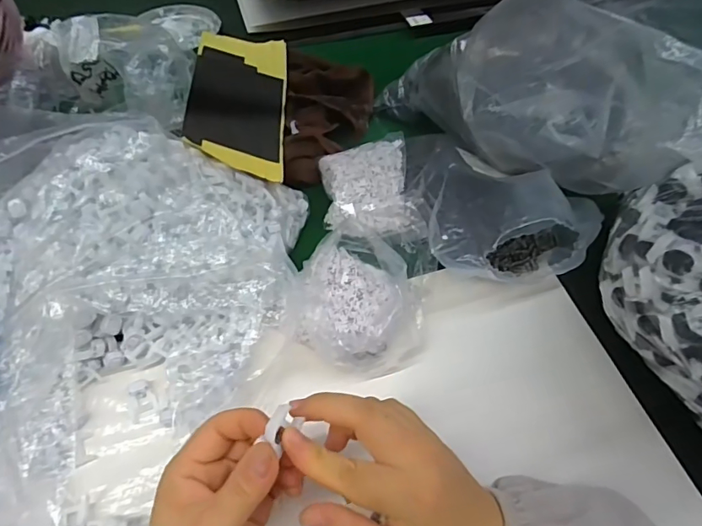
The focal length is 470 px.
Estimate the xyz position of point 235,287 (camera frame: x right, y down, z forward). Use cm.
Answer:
(-9.2, 2.0, 37.5)

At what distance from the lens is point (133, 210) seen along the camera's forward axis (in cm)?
39.3

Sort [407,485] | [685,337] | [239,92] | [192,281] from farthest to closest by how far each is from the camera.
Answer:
[239,92] > [192,281] > [685,337] > [407,485]

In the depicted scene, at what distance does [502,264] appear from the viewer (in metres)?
0.426

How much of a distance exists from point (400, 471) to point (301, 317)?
0.167 meters

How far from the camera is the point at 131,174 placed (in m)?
0.394

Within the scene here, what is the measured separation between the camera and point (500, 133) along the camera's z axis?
1.333 ft

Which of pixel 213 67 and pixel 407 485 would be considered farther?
pixel 213 67

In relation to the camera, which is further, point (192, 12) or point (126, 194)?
point (192, 12)

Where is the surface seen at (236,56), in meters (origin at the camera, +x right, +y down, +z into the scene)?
(-0.129, -0.233, 0.531)

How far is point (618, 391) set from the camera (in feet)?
1.263

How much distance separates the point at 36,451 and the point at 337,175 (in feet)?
1.107

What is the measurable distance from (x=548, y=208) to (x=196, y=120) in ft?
1.077

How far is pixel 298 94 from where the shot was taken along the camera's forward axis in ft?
1.731

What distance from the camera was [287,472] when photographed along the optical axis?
263mm

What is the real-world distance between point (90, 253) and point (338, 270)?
20.5 centimetres

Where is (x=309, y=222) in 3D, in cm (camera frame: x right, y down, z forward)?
(-4.3, -4.1, 48.8)

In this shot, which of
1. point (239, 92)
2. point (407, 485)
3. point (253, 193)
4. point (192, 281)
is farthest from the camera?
point (239, 92)

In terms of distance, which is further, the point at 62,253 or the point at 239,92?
the point at 239,92

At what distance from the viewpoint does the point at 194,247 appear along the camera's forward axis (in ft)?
1.195

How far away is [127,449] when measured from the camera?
355 millimetres

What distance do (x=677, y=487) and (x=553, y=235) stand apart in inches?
8.67

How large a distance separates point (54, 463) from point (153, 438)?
6.5 cm
